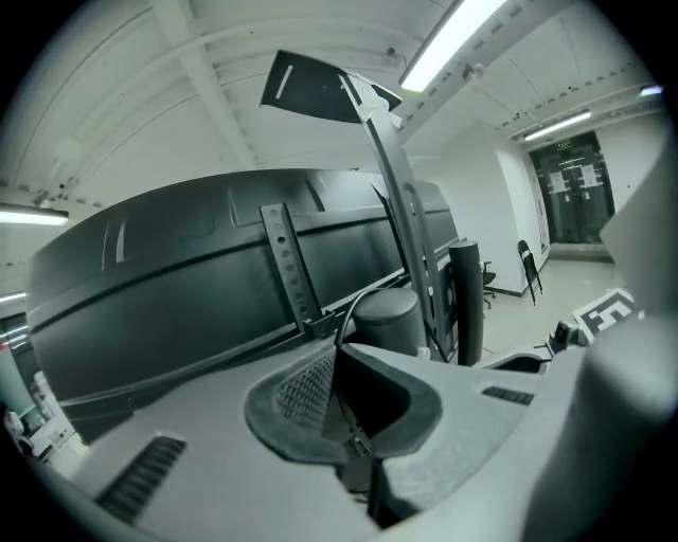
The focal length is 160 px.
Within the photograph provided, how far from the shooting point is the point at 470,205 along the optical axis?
2357 millimetres

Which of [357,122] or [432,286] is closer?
[432,286]

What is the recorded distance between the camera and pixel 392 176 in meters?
0.165

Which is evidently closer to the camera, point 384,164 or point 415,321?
point 415,321

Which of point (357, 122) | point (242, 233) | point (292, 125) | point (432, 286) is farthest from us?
point (292, 125)

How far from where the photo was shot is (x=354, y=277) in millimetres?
247

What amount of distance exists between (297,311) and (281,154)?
229.4cm

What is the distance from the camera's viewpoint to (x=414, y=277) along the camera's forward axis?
0.583 feet

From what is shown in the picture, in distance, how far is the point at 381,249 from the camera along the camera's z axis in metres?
0.289

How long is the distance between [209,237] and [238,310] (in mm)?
92

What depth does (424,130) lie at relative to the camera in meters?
1.619

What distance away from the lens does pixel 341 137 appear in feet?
5.639

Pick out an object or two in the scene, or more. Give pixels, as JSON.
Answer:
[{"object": "cable", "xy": [345, 321]}]

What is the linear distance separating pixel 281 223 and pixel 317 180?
5.71 inches

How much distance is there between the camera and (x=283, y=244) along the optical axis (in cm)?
16.7

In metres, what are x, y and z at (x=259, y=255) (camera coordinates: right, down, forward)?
(-0.096, -0.017, 0.183)

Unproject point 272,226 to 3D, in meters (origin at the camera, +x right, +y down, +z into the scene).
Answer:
(-0.070, -0.047, 0.163)

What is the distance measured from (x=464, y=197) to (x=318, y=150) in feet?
8.882
